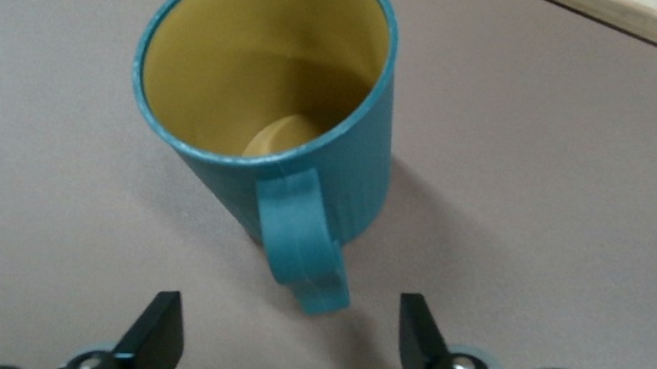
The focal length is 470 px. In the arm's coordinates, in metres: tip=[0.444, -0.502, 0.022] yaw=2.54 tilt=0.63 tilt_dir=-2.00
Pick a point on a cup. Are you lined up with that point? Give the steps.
Cup: at (340, 169)
Spot straight below the gripper: (304, 343)
Error right in the image ≈ 0.024 m
Error up in the image ≈ 0.036 m
Image right, in the arm's axes = (cos(yaw), sin(yaw)) = (cos(2.54), sin(2.54)) = (-0.824, 0.566)
Image up, in the arm's axes = (-sin(yaw), cos(yaw)) = (-0.566, -0.824)
Move = error right * image right + error up * image up = 0.024 * (-0.824, 0.566) + 0.036 * (-0.566, -0.824) = (-0.040, -0.016) m
Target = tip + move = (0.444, -0.502) + (-0.040, -0.016) = (0.404, -0.518) m
Length of the move = sqrt((-0.040)^2 + (-0.016)^2) = 0.043 m
Lined up (within 0.02 m)? 0.043 >= 0.02, so no
